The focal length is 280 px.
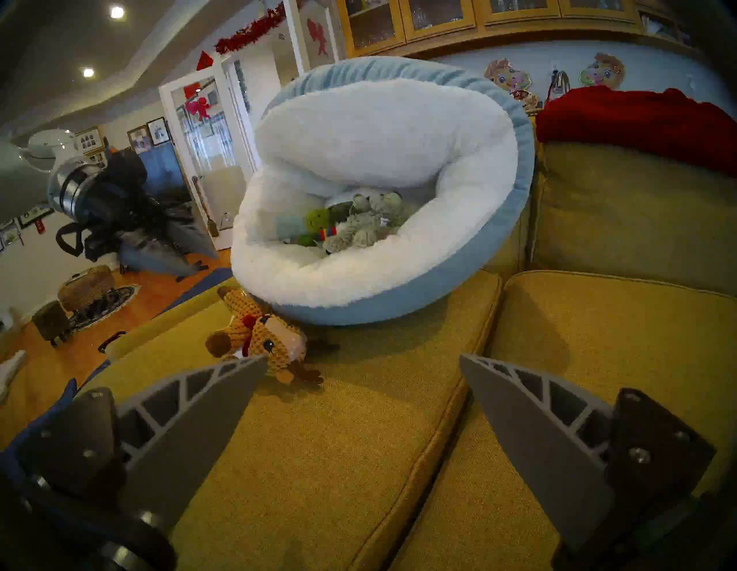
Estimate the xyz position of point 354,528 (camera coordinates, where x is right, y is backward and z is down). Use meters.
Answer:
(-0.008, -0.205, 0.203)

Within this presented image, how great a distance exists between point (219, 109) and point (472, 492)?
12.219 ft

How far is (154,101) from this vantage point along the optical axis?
3.34m

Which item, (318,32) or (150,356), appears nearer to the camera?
(150,356)

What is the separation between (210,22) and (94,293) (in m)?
2.95

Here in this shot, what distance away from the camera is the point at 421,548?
185 mm

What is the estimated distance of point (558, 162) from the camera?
0.47 m

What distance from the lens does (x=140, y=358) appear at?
457 millimetres

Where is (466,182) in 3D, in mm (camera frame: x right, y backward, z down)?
(115, -304, -113)

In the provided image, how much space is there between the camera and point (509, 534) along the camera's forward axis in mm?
163

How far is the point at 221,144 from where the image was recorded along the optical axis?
10.004 ft

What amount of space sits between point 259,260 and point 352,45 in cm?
191.8

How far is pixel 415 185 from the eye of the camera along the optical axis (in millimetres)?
398

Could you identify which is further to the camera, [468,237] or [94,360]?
[94,360]

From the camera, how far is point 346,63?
0.31 metres

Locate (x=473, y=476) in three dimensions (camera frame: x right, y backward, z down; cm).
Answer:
(9.4, -21.9, 16.7)

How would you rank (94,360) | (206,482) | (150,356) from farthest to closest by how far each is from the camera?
1. (94,360)
2. (150,356)
3. (206,482)

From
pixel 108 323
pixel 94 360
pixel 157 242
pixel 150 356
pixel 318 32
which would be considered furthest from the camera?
pixel 108 323

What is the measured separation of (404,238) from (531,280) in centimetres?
26.1

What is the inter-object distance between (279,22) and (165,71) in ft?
6.71

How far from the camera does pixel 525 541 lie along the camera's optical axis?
0.15 metres

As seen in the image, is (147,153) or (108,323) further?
(147,153)

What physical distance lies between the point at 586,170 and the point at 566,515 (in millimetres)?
578
